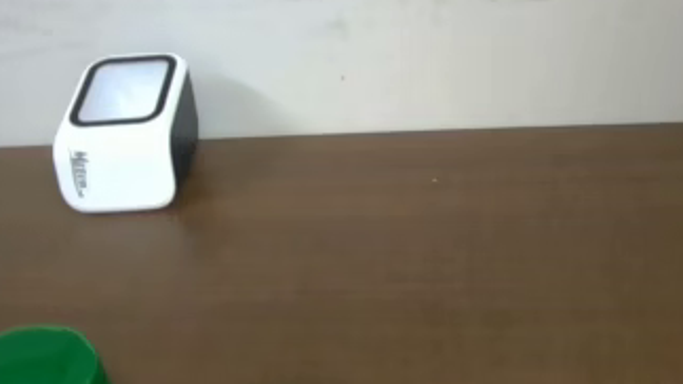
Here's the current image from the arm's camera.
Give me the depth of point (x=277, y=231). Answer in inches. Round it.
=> 20 in
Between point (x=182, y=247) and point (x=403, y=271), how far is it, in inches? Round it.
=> 6 in
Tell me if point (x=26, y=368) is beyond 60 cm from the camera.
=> no
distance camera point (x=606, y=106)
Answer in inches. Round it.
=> 24 in
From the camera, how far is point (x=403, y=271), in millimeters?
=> 435 mm
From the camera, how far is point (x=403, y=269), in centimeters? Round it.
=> 44 cm
